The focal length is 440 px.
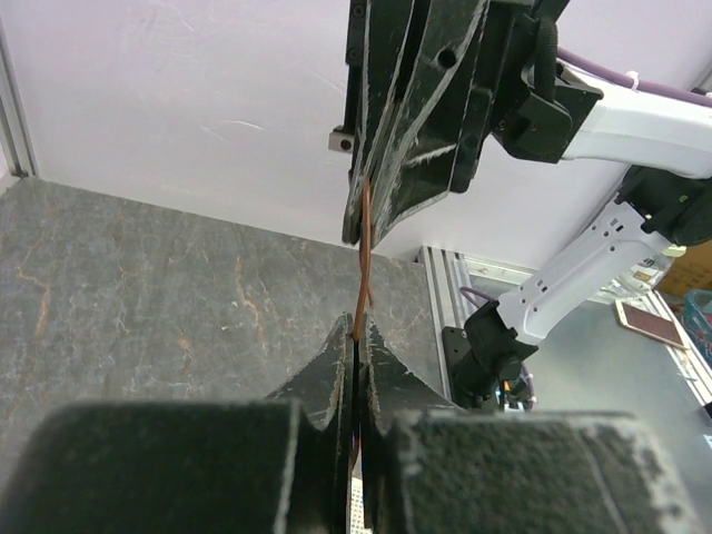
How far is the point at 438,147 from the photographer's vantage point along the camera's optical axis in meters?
0.203

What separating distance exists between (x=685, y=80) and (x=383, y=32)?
71.7cm

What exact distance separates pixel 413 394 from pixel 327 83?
656 millimetres

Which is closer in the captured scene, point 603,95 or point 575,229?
point 603,95

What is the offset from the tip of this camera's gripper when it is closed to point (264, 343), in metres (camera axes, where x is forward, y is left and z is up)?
(0.461, 0.136, -0.086)

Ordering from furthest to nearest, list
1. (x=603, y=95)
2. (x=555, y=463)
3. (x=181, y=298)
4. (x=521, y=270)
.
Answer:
(x=521, y=270), (x=181, y=298), (x=603, y=95), (x=555, y=463)

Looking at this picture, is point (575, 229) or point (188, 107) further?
point (575, 229)

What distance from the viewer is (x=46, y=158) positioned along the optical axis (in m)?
0.738

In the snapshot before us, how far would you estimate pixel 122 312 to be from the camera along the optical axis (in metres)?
0.582

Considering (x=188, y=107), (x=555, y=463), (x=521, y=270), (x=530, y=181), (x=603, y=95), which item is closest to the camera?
(x=555, y=463)

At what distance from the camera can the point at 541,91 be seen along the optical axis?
0.276 meters

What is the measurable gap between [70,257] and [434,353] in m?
0.556

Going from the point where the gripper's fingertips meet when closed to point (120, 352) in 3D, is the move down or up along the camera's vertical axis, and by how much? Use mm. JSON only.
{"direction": "down", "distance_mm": 86}

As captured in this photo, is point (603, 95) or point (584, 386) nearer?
point (603, 95)

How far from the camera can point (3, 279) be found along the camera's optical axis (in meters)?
0.564

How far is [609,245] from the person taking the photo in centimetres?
46.9

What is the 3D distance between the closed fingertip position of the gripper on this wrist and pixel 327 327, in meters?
0.024

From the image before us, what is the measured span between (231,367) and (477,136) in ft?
1.531

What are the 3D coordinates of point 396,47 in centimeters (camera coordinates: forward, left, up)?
(17.2, -1.3, 8.8)

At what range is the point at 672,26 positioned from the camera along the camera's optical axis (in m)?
0.611

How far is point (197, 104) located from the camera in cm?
67.9

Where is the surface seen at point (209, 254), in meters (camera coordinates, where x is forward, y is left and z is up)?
(0.701, 0.247, 0.022)

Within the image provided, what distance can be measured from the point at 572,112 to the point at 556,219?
1.930ft

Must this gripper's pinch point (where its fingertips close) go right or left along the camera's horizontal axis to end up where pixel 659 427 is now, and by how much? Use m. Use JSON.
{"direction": "right", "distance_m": 0.025}

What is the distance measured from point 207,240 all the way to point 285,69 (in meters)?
0.297

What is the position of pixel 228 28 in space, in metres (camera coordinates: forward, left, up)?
(0.608, 0.189, 0.337)

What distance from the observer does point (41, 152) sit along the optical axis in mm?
732
